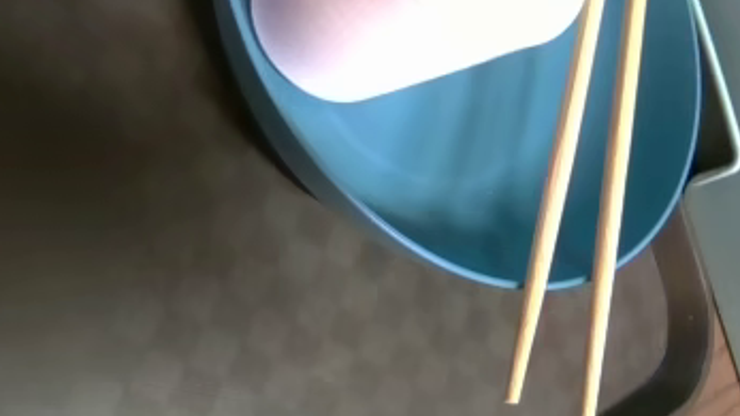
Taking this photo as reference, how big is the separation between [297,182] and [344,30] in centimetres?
6.0

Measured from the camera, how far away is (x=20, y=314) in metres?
0.178

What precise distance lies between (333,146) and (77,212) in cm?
8.3

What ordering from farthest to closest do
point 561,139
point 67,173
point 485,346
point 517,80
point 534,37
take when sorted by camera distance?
point 517,80, point 485,346, point 561,139, point 67,173, point 534,37

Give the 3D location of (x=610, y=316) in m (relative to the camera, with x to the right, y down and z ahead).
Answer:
(0.103, 0.046, 0.292)

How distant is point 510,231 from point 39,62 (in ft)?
0.544

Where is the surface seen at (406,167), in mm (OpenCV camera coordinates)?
(13, -14, 247)

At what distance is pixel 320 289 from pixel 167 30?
0.093m

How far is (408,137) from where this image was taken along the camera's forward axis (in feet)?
0.822

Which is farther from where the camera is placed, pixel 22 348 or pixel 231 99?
pixel 231 99

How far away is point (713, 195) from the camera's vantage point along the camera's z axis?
324mm

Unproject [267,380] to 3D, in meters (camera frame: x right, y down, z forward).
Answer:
(-0.031, 0.052, 0.209)

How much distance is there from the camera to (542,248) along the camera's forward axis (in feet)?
0.660

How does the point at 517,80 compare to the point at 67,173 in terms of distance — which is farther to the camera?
the point at 517,80

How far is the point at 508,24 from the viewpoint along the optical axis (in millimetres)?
165

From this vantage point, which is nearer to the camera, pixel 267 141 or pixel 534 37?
pixel 534 37

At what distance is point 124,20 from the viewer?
20.7 centimetres

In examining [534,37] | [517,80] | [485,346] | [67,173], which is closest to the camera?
[534,37]

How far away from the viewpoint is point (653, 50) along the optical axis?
28.0cm

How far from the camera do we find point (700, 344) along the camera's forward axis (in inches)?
11.96

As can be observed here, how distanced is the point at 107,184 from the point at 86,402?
0.059 meters

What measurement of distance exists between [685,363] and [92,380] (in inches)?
9.60

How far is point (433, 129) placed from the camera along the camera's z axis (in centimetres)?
25.7
